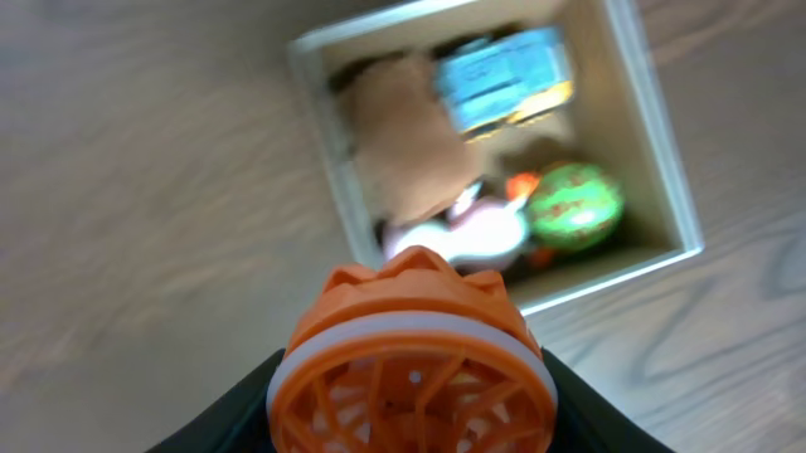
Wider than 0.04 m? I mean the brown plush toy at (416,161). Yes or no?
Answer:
Yes
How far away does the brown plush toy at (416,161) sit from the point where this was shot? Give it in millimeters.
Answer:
Its depth is about 253 mm.
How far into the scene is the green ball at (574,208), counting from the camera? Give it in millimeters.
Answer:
It's about 273 mm away.
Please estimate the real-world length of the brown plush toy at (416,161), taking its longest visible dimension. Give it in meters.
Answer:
around 0.101 m
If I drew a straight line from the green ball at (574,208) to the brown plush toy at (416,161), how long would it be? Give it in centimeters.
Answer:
I'd say 11.2 cm.
